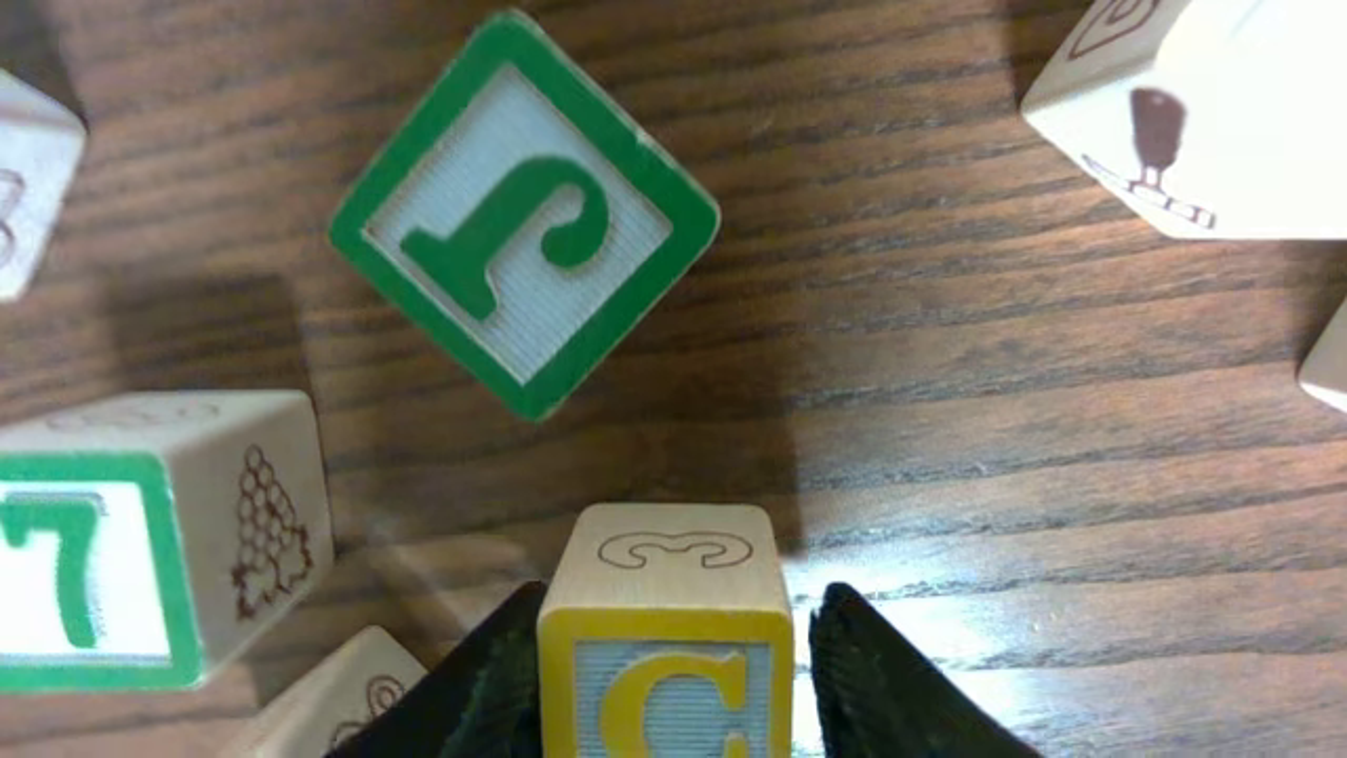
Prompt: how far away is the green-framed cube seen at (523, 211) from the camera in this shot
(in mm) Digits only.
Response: 68

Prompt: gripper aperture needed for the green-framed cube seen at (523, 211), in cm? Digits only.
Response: 3.0

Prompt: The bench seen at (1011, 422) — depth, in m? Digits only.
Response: 0.102

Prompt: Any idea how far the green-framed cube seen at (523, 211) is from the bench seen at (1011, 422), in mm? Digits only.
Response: 77

